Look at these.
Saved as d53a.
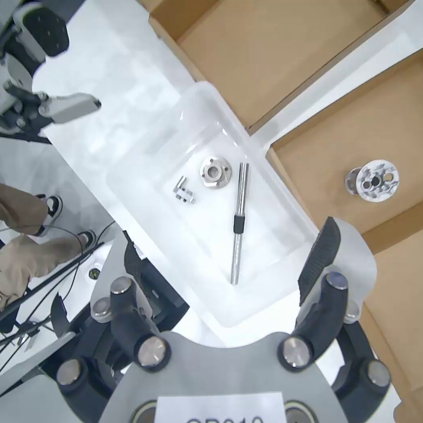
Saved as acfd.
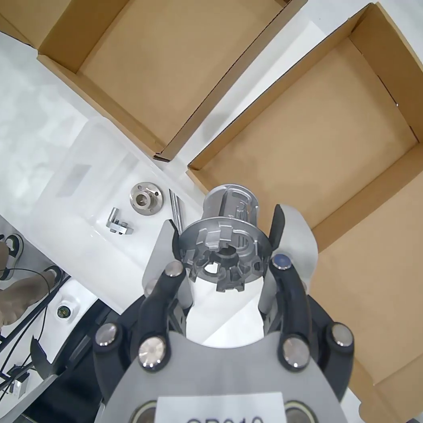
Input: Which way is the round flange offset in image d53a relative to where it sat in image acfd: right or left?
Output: right
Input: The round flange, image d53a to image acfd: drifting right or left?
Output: left
